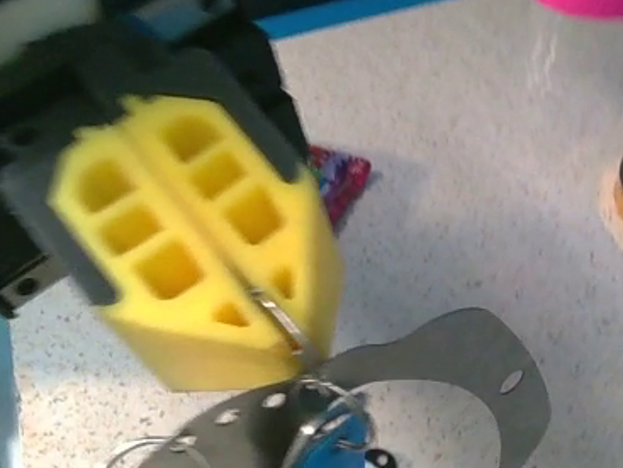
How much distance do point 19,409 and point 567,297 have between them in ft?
1.141

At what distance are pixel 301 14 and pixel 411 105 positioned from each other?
24.2cm

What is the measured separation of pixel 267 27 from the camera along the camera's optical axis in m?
0.757

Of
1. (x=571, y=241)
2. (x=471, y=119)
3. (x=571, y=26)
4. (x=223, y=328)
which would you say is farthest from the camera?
(x=571, y=26)

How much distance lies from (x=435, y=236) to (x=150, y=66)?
0.354 meters

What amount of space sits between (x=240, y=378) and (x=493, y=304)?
12.64 inches

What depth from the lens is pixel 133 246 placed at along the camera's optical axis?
0.138m

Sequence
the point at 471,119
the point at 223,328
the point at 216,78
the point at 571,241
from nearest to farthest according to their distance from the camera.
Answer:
the point at 223,328 → the point at 216,78 → the point at 571,241 → the point at 471,119

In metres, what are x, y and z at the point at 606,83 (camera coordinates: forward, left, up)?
(0.605, -0.277, 0.141)

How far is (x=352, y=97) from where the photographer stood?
623mm

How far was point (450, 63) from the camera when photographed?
25.77 inches

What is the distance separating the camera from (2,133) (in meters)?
0.149

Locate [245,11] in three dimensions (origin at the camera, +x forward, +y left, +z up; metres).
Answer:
(0.183, 0.017, 0.060)

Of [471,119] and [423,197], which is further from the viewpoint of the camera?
[471,119]

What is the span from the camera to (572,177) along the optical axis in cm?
51.1

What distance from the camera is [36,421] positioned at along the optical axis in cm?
39.8

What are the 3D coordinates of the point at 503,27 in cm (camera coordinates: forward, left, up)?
(69.9, -20.4, 21.9)

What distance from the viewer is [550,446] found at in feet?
1.141

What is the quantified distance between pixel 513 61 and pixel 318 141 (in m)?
0.224

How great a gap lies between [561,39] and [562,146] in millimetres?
189

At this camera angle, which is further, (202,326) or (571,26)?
(571,26)

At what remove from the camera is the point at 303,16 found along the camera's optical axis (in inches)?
30.45

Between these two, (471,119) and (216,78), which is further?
(471,119)
